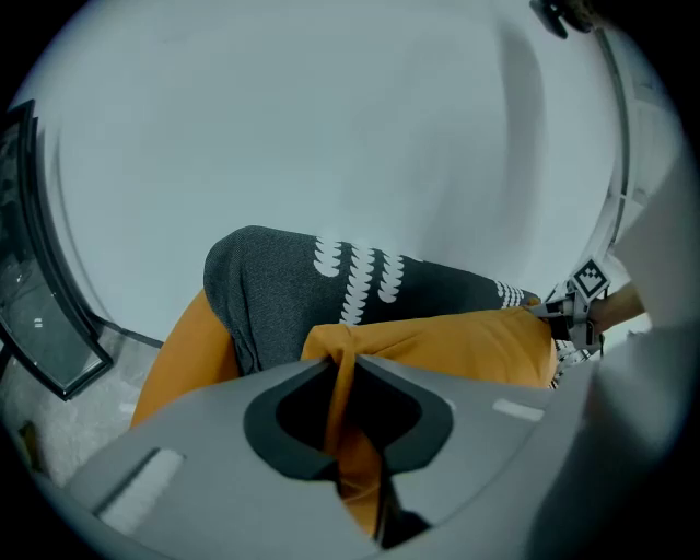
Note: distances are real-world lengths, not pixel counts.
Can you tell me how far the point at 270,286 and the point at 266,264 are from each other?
0.038 metres

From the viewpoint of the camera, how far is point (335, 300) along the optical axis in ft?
0.987

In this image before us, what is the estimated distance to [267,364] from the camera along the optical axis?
0.296 m

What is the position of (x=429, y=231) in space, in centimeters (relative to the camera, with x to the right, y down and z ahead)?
(18.3, -11.4, 35.2)

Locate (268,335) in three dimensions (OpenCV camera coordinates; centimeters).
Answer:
(-15.2, 10.3, 28.3)

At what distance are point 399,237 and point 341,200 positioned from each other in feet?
0.490

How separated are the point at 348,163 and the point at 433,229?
9.29 inches

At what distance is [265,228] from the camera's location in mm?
264

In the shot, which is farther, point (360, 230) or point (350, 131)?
point (360, 230)

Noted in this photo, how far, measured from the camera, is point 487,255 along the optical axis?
0.427 metres

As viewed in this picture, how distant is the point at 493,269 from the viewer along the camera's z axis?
0.473 m

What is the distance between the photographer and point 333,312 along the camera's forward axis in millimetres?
308

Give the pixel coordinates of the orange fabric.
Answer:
(461,343)

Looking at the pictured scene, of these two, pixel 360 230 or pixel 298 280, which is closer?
pixel 298 280

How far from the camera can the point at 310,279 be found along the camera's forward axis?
0.918ft

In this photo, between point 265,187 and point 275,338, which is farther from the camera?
point 275,338

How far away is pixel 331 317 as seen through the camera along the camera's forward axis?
0.311 meters

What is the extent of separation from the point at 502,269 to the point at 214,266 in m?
0.836
